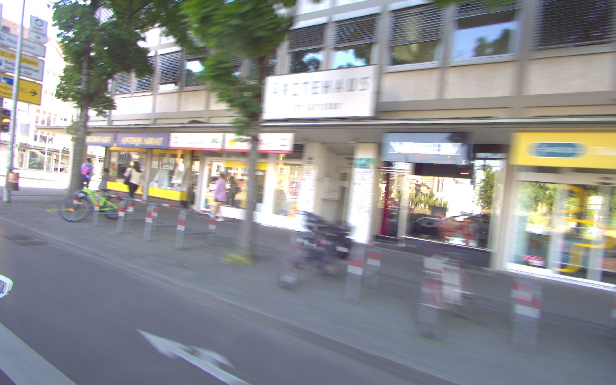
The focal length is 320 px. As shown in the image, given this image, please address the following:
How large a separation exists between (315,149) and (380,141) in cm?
224

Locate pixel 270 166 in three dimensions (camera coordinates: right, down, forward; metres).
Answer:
(-1.38, -1.20, 11.29)

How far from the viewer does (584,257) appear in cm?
739

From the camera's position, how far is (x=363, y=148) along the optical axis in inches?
376

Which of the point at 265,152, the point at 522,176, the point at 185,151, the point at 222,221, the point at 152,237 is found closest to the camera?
the point at 152,237

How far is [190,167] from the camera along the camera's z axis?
550 inches

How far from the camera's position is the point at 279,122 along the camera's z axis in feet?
28.9

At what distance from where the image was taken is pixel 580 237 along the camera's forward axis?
7409mm

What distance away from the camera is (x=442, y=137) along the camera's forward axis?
23.1 ft

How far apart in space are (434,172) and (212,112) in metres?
8.77

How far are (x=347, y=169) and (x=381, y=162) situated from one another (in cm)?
248

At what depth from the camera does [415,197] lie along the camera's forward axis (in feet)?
48.2

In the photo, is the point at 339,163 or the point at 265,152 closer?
the point at 265,152

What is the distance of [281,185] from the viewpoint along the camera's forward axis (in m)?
11.6

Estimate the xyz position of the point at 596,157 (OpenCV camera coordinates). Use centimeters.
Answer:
(520, -76, 573)

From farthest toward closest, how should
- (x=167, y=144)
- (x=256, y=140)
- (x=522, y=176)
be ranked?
(x=167, y=144)
(x=522, y=176)
(x=256, y=140)

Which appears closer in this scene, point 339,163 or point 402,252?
point 402,252

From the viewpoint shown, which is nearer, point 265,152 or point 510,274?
point 510,274

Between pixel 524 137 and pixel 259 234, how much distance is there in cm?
675

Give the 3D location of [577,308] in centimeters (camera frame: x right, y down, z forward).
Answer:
(451, 173, 532)

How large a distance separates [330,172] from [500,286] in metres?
7.11

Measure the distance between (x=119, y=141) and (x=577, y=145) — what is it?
14.9m

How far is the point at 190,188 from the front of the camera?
14.0m
